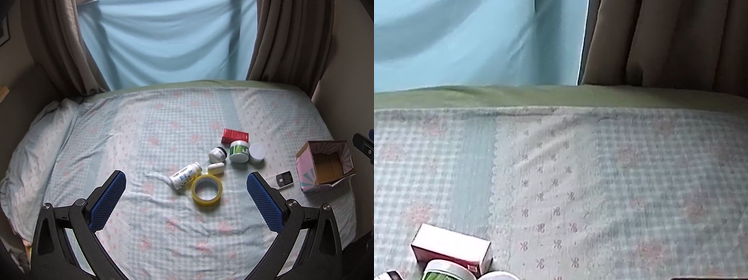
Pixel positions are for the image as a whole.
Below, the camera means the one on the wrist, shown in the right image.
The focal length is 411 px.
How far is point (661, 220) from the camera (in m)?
0.601
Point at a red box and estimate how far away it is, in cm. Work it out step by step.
Location: (452, 245)
Endpoints: (412, 241), (491, 262)
Size in pixels = √((491 - 412)² + (262 - 241)²) = 82 px
Actual size ≈ 11.4 cm
Depth = focal length · actual size / size in pixels = 411 · 11.4 / 82 = 57.1 cm
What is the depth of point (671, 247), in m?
0.564
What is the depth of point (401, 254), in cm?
58.2
